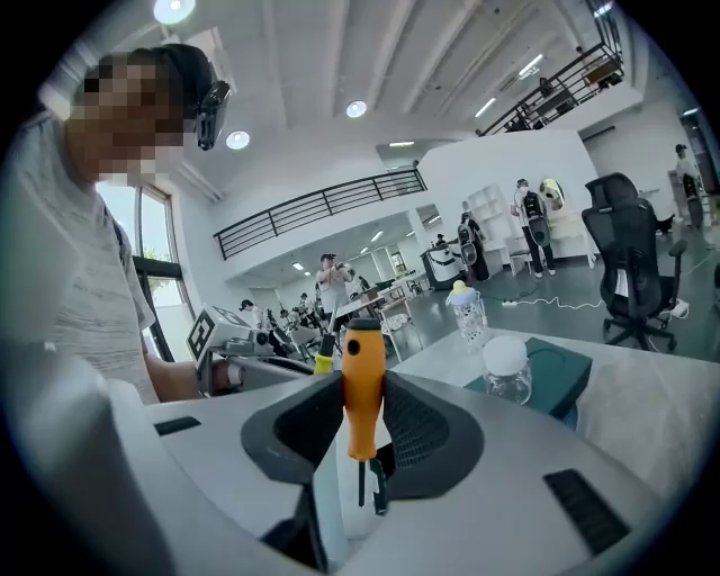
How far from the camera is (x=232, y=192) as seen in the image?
10.613 feet

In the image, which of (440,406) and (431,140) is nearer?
(440,406)

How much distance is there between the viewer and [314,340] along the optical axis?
2511 mm

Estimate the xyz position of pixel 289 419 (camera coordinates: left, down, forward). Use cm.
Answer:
(3.4, 5.8, 6.1)

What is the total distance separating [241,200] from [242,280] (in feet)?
7.00

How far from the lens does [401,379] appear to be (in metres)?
0.09

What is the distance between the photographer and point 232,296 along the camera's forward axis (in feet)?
11.05

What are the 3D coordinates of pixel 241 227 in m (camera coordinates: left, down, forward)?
(3.051, -1.529, 3.423)

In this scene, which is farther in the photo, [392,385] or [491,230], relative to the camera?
[491,230]

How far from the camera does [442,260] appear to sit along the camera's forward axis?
3.66 metres

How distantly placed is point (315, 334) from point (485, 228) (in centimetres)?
419.8

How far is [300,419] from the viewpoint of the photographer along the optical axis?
0.220 feet

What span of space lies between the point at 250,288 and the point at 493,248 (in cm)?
637.2

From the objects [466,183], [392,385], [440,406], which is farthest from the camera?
[466,183]

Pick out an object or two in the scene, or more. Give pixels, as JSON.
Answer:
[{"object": "dark teal box", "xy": [557, 366]}]

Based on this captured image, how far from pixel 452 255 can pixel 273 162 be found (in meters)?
5.08

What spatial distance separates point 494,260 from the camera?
3.32 meters

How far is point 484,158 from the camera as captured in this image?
2482mm
